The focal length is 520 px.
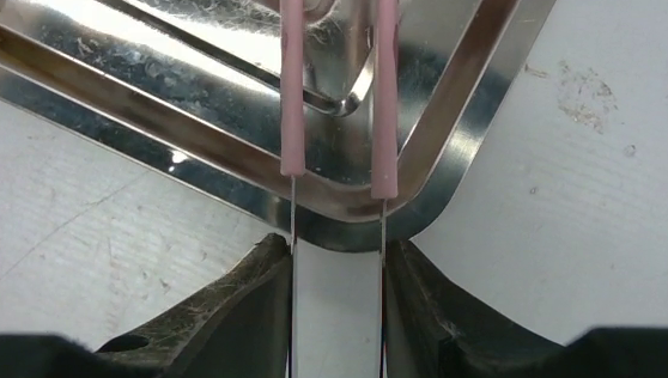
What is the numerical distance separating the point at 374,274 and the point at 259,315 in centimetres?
10.5

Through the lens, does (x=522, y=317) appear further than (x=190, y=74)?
Yes

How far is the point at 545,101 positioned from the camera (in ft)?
0.597

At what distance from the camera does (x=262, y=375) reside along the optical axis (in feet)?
0.268

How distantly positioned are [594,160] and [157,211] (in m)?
0.157

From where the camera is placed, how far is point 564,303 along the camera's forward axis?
0.195 metres

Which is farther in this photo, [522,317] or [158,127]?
[522,317]

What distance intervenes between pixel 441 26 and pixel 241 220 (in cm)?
9.6

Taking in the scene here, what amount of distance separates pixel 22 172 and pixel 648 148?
22.2cm

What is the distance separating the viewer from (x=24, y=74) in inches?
6.43

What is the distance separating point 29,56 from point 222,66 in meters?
0.061

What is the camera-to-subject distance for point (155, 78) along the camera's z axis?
0.569 feet

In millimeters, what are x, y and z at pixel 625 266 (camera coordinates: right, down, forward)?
(111, 29, 194)

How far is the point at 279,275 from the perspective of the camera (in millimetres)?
109

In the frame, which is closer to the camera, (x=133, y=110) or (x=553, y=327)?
(x=133, y=110)

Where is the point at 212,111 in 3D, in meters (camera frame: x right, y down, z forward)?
(-0.041, -0.026, 0.176)

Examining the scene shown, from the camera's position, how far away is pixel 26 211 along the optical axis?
7.07 inches

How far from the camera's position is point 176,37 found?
0.564 feet

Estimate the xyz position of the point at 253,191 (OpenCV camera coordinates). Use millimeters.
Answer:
(-27, 1, 173)

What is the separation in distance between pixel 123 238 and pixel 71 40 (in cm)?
6.8

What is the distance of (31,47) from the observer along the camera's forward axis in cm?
16.8
